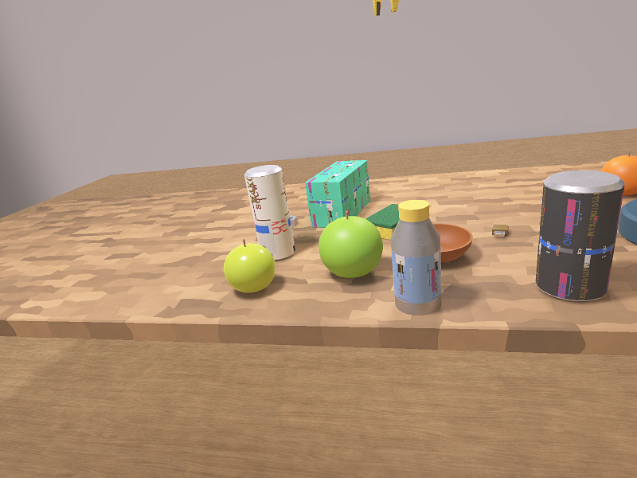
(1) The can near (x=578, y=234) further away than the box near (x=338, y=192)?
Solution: no
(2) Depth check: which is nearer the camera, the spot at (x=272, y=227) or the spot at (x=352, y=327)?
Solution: the spot at (x=352, y=327)
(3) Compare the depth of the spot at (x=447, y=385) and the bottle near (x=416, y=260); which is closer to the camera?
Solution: the bottle near (x=416, y=260)
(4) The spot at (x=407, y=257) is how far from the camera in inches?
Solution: approximately 16.0 in
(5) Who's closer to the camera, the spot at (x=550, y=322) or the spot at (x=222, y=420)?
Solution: the spot at (x=550, y=322)
